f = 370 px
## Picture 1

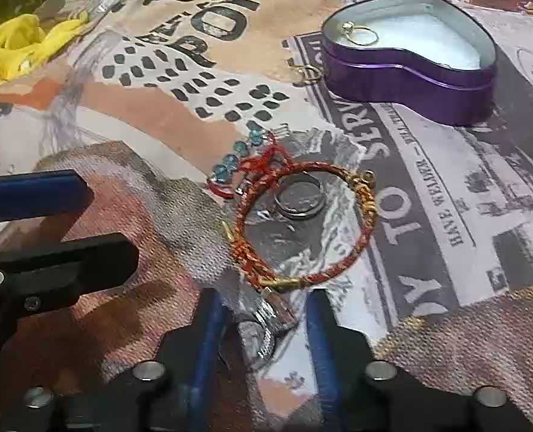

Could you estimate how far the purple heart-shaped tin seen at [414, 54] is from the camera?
Approx. 15.8 centimeters.
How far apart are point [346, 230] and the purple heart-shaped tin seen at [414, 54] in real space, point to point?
Approx. 9.4 centimeters.
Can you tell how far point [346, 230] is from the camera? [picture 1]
Approx. 14.4 centimeters.
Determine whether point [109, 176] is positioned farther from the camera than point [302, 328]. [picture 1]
Yes.
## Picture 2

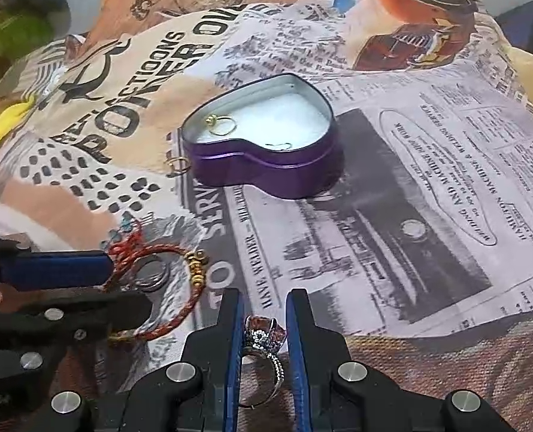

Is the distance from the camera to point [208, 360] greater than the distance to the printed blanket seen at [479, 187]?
No.
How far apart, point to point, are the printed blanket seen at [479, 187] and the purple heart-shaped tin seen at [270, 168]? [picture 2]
Approx. 12.8 centimeters.
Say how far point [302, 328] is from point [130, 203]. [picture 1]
Approx. 8.2 centimeters.
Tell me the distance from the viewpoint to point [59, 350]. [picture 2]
Approx. 10.1 centimeters.
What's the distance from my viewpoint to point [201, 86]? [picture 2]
Approx. 30.7 centimeters.
